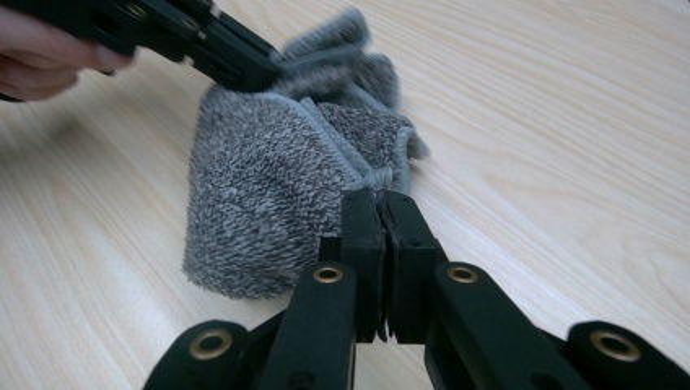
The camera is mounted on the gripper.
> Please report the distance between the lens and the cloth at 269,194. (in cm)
14.1 centimetres
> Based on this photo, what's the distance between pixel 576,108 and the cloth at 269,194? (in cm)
21.2 centimetres
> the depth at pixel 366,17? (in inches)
11.1 inches
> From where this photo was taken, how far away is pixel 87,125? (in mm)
231 millimetres
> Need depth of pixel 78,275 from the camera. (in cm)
18.0 centimetres
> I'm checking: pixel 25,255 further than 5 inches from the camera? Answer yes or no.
yes
